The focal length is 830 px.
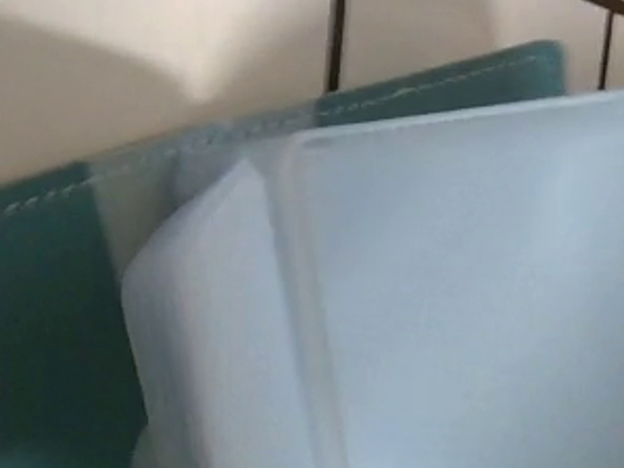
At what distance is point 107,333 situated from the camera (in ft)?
0.407

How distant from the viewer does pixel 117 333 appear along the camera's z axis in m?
0.125

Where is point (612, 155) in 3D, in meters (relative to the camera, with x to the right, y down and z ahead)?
(0.047, -0.012, 0.137)

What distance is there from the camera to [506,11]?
19.3cm

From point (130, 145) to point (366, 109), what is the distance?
5.3cm

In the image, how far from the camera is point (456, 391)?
14.3 centimetres

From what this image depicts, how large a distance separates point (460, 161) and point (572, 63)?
93 millimetres

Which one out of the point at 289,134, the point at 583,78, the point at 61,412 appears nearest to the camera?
the point at 61,412

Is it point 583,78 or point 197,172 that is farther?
point 583,78

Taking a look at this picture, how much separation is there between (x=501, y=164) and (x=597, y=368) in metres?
0.038

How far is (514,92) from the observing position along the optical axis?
0.194 meters

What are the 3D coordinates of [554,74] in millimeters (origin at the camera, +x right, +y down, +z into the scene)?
(56, -37, 205)

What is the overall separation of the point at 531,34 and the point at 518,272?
0.269 ft

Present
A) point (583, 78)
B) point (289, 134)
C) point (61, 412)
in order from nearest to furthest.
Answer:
point (61, 412) → point (289, 134) → point (583, 78)

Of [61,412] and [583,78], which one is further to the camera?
[583,78]

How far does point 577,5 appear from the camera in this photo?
0.702 ft

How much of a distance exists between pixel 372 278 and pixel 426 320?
0.012 m

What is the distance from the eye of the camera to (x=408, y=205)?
0.452 feet

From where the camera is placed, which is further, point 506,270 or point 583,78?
point 583,78

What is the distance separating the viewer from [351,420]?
0.146 metres

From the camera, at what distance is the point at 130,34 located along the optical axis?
0.408 ft

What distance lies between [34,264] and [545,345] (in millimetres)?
84

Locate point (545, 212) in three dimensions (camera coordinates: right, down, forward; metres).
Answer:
(0.037, -0.003, 0.137)
